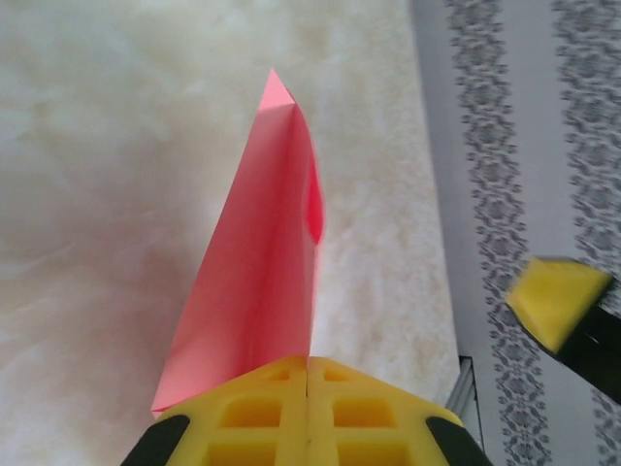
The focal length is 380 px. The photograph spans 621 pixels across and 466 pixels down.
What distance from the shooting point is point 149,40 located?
0.182 m

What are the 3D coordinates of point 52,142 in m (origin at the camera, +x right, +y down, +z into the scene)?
(-0.095, -0.036, 0.143)

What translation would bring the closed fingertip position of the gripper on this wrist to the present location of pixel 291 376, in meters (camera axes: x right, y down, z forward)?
(-0.003, -0.005, -0.014)

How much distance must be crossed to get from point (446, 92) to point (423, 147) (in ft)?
0.440

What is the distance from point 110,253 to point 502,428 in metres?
0.732

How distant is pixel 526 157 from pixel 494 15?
212mm

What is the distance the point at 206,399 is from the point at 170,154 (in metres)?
0.145

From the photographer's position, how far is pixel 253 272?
0.129 meters

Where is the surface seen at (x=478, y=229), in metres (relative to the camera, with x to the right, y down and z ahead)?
(0.281, -0.011, 0.613)

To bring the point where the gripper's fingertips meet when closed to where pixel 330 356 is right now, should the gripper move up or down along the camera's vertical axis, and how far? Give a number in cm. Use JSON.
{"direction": "down", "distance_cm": 5.7}

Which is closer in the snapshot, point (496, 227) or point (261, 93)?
point (261, 93)

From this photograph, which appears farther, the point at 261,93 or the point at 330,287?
the point at 330,287

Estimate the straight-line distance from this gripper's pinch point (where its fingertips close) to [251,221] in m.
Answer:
0.055

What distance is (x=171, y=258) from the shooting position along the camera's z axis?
0.599 ft

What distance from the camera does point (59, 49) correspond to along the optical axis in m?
0.148

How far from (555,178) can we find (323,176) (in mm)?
426

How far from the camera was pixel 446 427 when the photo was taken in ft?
0.198

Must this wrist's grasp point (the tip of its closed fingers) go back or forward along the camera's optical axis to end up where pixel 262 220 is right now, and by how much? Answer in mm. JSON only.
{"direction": "forward", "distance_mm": 35}

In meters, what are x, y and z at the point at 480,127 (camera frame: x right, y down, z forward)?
(0.272, -0.167, 0.585)

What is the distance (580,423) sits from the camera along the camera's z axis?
59.2 cm

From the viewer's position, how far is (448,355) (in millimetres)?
550

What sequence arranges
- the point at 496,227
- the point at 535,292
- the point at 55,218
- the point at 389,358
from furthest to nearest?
the point at 496,227 → the point at 389,358 → the point at 535,292 → the point at 55,218

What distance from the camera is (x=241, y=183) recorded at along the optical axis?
12.6cm

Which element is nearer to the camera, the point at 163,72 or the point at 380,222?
the point at 163,72

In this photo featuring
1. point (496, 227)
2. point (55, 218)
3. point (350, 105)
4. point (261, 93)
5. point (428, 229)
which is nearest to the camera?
point (55, 218)

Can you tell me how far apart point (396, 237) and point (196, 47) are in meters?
0.288

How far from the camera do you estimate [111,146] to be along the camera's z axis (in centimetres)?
16.2
